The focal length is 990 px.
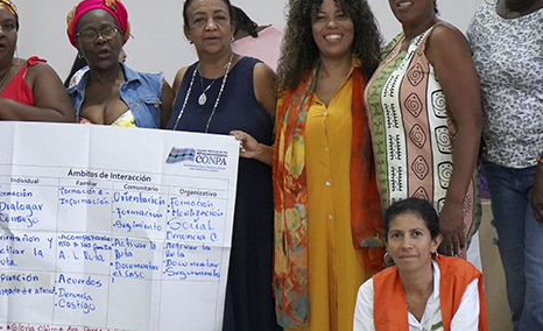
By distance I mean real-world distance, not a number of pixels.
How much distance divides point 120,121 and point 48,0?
372 cm

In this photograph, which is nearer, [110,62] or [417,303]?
[417,303]

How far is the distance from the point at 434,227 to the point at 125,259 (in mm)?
1064

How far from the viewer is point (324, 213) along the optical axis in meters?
3.26

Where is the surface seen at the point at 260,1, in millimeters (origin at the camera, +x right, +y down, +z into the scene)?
(-82, -1162, 7095)

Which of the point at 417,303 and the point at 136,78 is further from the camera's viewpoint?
the point at 136,78

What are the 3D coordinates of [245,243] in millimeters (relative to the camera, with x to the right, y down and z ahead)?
(-91, 268, 3418)

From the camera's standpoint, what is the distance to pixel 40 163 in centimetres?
335

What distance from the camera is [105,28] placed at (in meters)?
3.52

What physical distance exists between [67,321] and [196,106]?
0.87 metres

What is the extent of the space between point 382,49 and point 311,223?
66 centimetres

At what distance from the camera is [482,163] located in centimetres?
330

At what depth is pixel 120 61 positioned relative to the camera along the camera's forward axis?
146 inches

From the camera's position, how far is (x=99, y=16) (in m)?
3.52

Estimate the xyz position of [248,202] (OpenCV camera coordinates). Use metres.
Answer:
(-0.08, 0.13, 3.44)

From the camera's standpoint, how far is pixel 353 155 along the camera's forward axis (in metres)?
3.26

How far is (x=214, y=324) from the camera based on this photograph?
3373 mm

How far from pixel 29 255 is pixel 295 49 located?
1153 millimetres

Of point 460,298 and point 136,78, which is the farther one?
point 136,78

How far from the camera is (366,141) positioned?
3.29 m

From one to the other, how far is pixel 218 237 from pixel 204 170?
0.23 m
